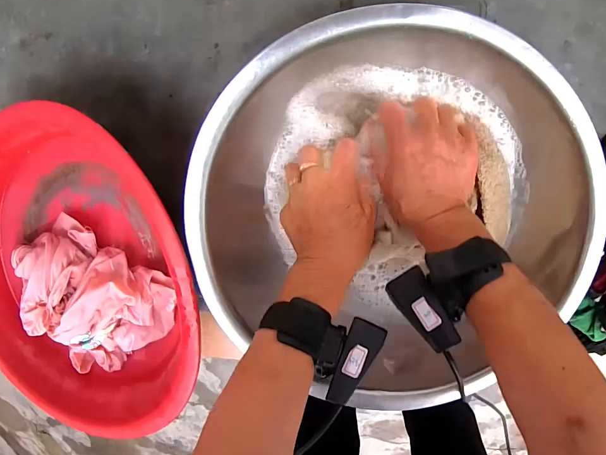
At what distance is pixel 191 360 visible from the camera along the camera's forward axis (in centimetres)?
32.8

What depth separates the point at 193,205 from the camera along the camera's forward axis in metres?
0.296

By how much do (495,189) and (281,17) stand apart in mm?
258

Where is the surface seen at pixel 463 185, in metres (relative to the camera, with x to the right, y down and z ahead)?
(0.132, -0.038, 0.306)

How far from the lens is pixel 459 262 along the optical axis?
24.9 cm

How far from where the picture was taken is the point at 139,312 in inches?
15.61

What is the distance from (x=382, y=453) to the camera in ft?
3.456

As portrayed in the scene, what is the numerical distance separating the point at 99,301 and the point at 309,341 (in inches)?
9.80

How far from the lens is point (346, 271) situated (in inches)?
11.86

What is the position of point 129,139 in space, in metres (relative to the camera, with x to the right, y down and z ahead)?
(-0.192, -0.099, 0.389)

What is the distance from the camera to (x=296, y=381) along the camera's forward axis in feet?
0.841

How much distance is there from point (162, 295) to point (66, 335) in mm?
130

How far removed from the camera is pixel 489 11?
0.996ft

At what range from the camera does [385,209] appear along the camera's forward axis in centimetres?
32.8

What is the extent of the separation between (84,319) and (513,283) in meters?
0.413

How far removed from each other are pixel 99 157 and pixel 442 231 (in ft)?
0.920

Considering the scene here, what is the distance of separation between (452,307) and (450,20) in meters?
0.212

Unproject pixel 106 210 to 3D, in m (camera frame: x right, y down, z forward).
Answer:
(-0.214, -0.025, 0.383)
